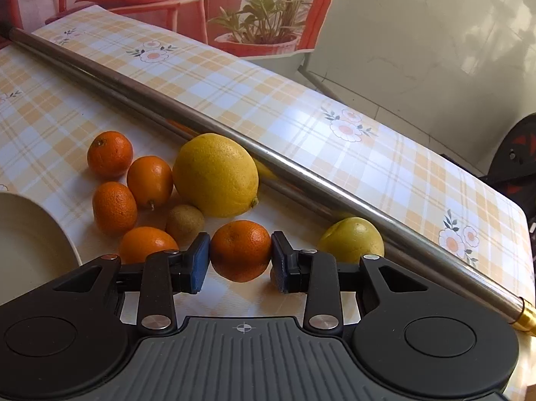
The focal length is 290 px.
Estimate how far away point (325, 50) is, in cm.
116.8
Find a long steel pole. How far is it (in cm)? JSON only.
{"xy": [409, 248], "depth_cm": 18.7}
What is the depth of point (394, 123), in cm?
116.1
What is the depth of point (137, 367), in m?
0.04
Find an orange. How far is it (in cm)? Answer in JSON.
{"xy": [239, 250], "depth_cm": 11.9}
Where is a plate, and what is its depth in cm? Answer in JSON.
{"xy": [13, 248], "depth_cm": 16.2}
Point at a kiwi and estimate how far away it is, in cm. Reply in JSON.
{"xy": [184, 219], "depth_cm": 18.1}
